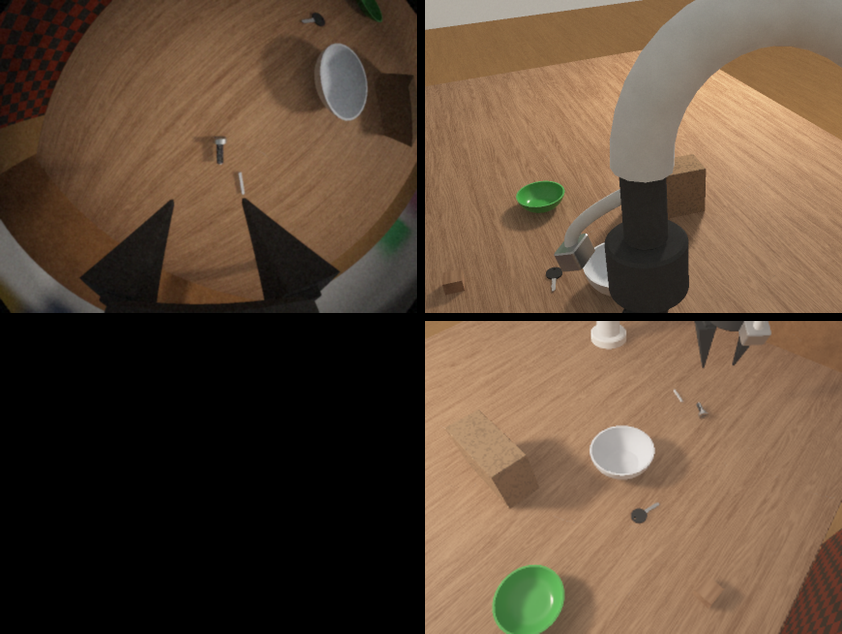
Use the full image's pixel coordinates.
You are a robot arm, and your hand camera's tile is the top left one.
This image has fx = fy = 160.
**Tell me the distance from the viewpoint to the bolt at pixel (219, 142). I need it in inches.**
7.7

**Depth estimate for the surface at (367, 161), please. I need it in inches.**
9.0

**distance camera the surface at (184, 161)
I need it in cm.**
22.5

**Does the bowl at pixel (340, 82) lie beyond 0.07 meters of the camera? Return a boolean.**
true

